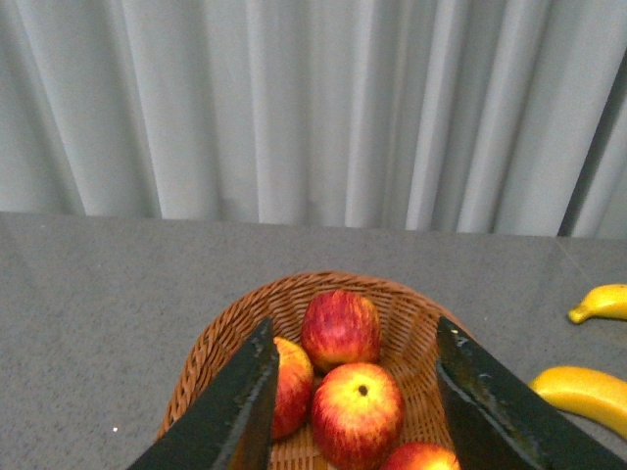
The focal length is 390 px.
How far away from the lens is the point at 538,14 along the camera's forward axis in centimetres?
47.7

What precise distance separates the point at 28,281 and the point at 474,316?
558 millimetres

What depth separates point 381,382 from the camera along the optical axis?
0.913ft

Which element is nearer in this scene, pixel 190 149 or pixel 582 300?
pixel 582 300

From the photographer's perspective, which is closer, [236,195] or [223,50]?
[223,50]

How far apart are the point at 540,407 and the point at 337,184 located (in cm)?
57.1

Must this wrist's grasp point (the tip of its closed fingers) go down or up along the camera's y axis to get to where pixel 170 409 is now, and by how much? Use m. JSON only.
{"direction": "down", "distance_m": 0.095}

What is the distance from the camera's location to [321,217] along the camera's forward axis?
0.672 metres

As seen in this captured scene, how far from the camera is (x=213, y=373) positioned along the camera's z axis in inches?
12.30

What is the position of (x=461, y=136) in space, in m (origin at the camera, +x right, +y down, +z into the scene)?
(0.221, -0.155, 0.580)

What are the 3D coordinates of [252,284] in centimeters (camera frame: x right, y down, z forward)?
(-7.8, 5.6, 49.8)

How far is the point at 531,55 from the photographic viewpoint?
1.650ft

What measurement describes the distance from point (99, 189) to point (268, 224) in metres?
0.283

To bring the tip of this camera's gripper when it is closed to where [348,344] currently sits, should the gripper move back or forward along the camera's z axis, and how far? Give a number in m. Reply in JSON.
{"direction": "forward", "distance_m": 0.210}

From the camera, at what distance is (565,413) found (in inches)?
13.39

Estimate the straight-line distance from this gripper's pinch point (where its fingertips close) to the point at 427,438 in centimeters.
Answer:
25.3

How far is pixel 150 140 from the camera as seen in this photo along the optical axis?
57.7cm

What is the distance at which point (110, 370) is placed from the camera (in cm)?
37.7

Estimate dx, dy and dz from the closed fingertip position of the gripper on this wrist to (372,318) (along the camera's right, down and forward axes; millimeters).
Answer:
(42, 45, 231)

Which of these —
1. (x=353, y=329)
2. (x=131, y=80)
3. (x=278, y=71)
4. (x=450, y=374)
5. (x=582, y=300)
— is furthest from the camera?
(x=131, y=80)

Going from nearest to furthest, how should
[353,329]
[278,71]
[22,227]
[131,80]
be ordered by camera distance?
[353,329]
[278,71]
[131,80]
[22,227]

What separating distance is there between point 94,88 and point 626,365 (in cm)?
74.5

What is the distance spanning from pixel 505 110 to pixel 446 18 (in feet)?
0.482

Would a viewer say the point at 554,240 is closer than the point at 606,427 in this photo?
No

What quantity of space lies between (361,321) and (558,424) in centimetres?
26.1

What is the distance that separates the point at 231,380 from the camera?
2.88 inches

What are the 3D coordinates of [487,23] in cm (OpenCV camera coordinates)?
(22.7, -28.2, 50.4)
